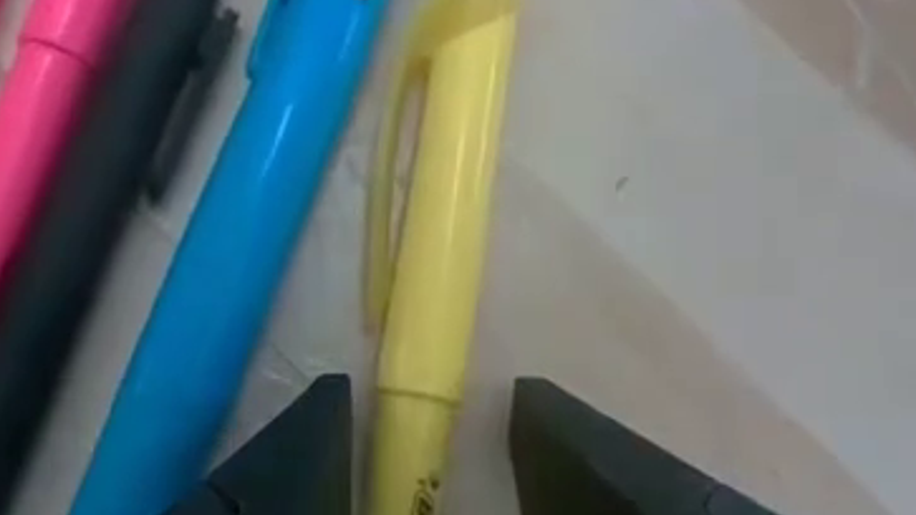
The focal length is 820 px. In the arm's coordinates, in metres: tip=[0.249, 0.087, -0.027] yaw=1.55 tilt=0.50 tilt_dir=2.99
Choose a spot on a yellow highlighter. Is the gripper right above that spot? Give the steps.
Yellow highlighter: pixel (430, 246)
Going straight down, the gripper lands at: (435, 413)
Offset right in the image ≈ -0.001 m
Offset up in the image ≈ 0.021 m
Image right, in the arm's axes = (cos(yaw), sin(yaw)) = (cos(1.55), sin(1.55)) = (0.021, 1.000)
Image up, in the arm's axes = (-sin(yaw), cos(yaw)) = (-1.000, 0.021)
Move = offset right × image right + offset up × image up = -0.001 × (0.021, 1.000) + 0.021 × (-1.000, 0.021) = (-0.021, -0.001) m
Goal = tip + move = (0.249, 0.087) + (-0.021, -0.001) = (0.228, 0.086) m
Length of the move = √((-0.021)² + (-0.001)²) = 0.021 m
Lined up (within 0.02 m)? 0.021 ≥ 0.02, so no
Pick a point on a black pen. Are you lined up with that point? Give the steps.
Black pen: pixel (89, 193)
Going straight down, the gripper lands at: (435, 413)
Offset right in the image ≈ -0.045 m
Offset up in the image ≈ 0.027 m
Image right, in the arm's axes = (cos(yaw), sin(yaw)) = (cos(1.55), sin(1.55)) = (0.021, 1.000)
Image up, in the arm's axes = (-sin(yaw), cos(yaw)) = (-1.000, 0.021)
Move = offset right × image right + offset up × image up = -0.045 × (0.021, 1.000) + 0.027 × (-1.000, 0.021) = (-0.028, -0.044) m
Goal = tip + move = (0.249, 0.087) + (-0.028, -0.044) = (0.221, 0.043) m
Length of the move = √((-0.028)² + (-0.044)²) = 0.052 m
Lined up (within 0.02 m)? 0.052 ≥ 0.02, so no
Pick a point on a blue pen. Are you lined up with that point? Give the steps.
Blue pen: pixel (266, 167)
Going straight down, the gripper lands at: (435, 413)
Offset right in the image ≈ -0.023 m
Offset up in the image ≈ 0.030 m
Image right, in the arm's axes = (cos(yaw), sin(yaw)) = (cos(1.55), sin(1.55)) = (0.021, 1.000)
Image up, in the arm's axes = (-sin(yaw), cos(yaw)) = (-1.000, 0.021)
Move = offset right × image right + offset up × image up = -0.023 × (0.021, 1.000) + 0.030 × (-1.000, 0.021) = (-0.030, -0.022) m
Goal = tip + move = (0.249, 0.087) + (-0.030, -0.022) = (0.219, 0.065) m
Length of the move = √((-0.030)² + (-0.022)²) = 0.037 m
Lined up (within 0.02 m)? 0.037 ≥ 0.02, so no
